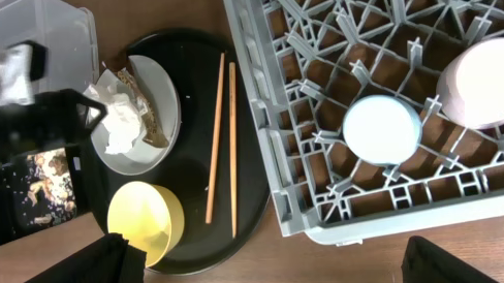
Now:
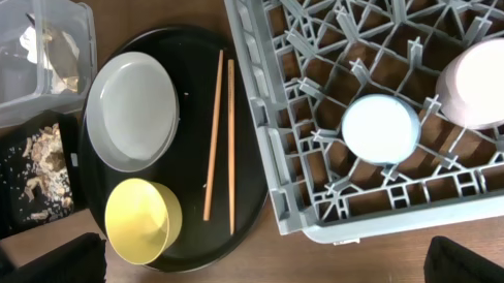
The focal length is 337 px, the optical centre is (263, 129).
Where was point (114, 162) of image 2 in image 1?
[116, 165]
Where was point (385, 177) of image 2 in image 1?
[387, 177]
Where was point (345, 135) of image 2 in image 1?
[346, 136]
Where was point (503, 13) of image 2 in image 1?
[503, 13]
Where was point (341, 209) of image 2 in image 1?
[343, 210]
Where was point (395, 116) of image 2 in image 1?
[396, 116]
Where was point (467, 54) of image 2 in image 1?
[467, 53]
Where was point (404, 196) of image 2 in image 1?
[406, 197]
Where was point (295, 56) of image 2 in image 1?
[296, 58]
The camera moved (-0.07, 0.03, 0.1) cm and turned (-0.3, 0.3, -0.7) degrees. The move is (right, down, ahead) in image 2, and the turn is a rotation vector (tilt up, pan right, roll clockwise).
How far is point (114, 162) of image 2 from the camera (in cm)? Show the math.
In image 1: (116, 165)
Lens distortion: small
Corrected for the turn = (116, 165) rotated by (0.3, -0.3, 0.7) degrees = (114, 161)
Parallax in y = 161 - 162 = -1 px, too small to triangulate
Depth by eye ≈ 53.8 cm
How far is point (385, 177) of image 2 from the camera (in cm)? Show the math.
In image 1: (387, 177)
Lens distortion: small
Corrected for the turn = (387, 177) rotated by (0.3, -0.3, 0.7) degrees = (384, 177)
Parallax in x = 384 - 385 = -1 px, too small to triangulate
Depth by eye ≈ 36.7 cm
